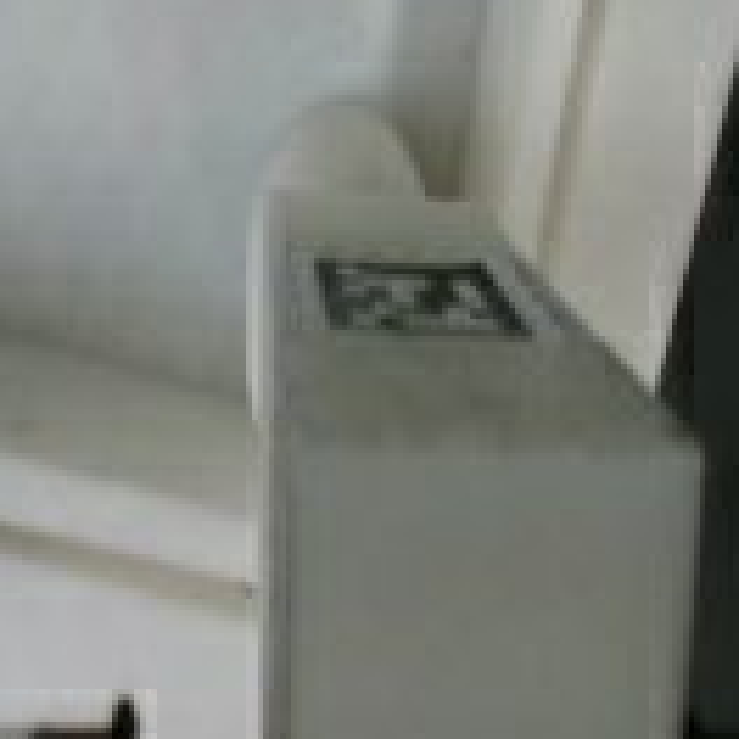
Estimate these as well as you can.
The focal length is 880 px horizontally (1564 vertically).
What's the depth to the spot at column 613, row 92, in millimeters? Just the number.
133
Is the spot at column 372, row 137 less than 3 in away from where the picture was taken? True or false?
false
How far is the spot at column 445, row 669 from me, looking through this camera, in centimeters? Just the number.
6.3
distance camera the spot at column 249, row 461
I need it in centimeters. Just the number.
14.7
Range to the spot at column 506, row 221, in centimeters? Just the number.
13.6
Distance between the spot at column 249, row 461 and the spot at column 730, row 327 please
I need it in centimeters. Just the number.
9.7
